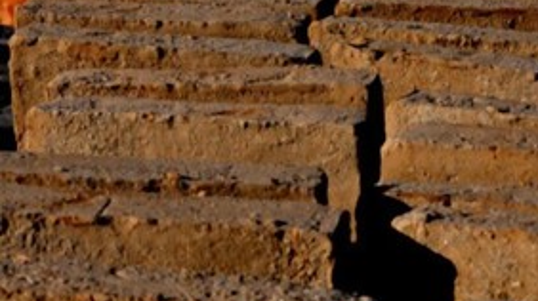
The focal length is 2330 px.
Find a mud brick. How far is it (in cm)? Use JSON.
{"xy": [214, 136], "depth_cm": 200.4}
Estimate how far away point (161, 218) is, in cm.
181.5
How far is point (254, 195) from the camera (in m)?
1.882
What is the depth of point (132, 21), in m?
2.259
